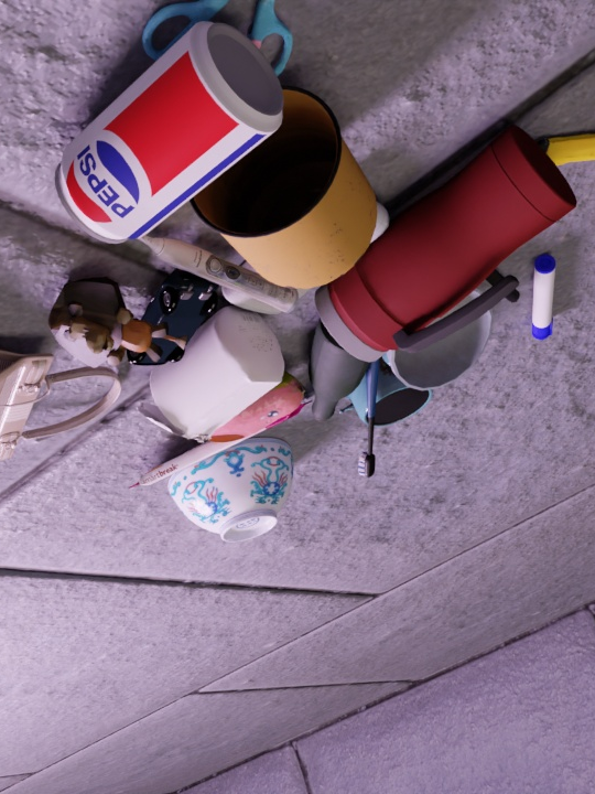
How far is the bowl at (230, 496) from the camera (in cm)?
111.5
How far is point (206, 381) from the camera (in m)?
0.813
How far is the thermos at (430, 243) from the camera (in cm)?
77.3
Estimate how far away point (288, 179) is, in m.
0.606
